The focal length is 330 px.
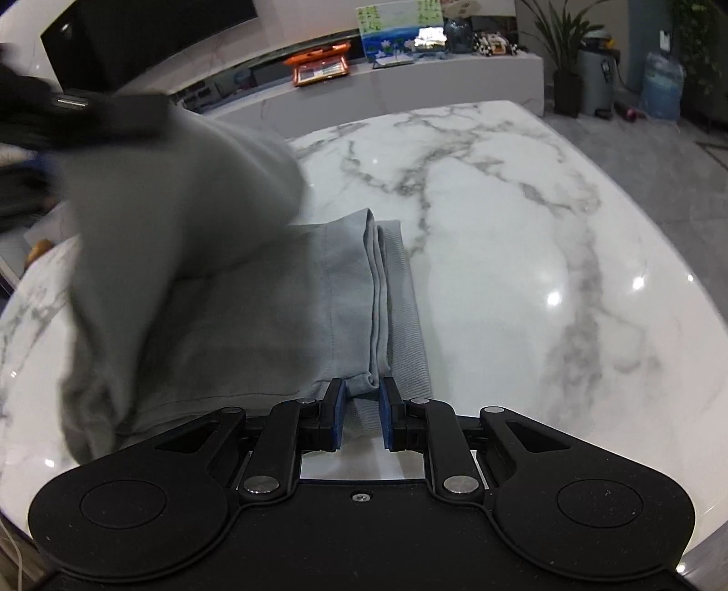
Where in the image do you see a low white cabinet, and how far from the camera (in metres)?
[455,77], 1.141 metres

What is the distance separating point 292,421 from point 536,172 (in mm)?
319

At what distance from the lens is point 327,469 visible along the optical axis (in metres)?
0.158

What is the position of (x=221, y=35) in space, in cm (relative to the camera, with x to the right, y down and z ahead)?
(-66.0, -126.7, 112.5)

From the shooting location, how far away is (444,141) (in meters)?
0.359

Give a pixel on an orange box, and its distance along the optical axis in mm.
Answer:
(321,67), 1134 mm

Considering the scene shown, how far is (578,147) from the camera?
1.023m

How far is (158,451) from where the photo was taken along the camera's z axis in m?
0.059

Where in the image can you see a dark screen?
(151,37)

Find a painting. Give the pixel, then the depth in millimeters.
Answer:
(400, 27), 1136 millimeters

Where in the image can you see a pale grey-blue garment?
[272, 308]

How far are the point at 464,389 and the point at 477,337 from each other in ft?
0.112

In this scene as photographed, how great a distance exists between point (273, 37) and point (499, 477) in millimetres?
1748

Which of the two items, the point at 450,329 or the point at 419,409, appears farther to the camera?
the point at 450,329

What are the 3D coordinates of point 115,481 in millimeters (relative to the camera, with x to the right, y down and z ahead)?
(-48, 34, 46)

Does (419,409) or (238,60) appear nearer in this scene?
(419,409)

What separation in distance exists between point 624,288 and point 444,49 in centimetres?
138.8

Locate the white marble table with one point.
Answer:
(524, 227)

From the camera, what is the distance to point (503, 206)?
0.852ft

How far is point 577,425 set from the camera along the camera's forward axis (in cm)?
14.0

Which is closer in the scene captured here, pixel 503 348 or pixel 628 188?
pixel 503 348

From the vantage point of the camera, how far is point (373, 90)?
3.924 ft

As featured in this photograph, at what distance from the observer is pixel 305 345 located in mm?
161
